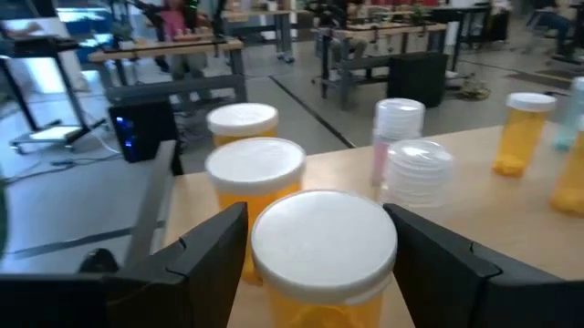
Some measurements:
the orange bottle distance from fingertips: 2.8 cm
